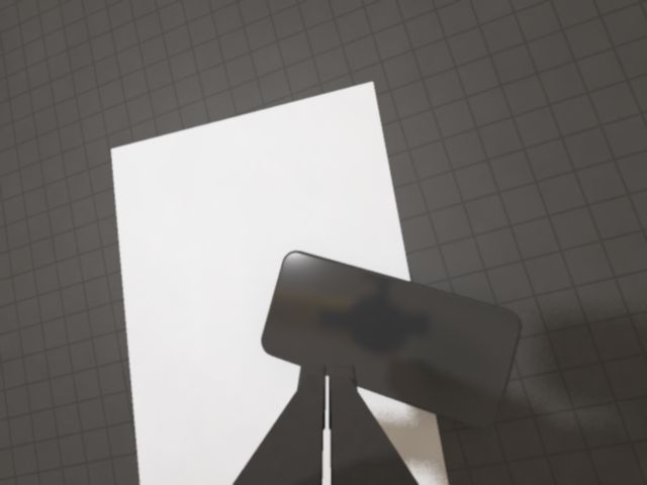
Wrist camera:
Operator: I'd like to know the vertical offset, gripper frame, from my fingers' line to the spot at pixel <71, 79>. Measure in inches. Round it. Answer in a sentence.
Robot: Offset is 6in up.
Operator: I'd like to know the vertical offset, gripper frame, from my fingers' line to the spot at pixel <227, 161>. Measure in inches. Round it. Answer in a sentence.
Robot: Offset is 3in up.
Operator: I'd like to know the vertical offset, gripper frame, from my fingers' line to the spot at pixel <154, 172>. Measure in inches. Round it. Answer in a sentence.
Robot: Offset is 3in up.
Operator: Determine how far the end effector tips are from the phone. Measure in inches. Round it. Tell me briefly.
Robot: 3in, roughly.
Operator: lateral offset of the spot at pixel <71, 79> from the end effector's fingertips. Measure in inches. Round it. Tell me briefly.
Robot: Approximately 9in left.
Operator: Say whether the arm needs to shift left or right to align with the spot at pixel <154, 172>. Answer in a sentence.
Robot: For the spot at pixel <154, 172>, it's left.
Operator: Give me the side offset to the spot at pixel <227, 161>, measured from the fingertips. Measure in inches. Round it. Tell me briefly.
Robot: Looks like 3in left.
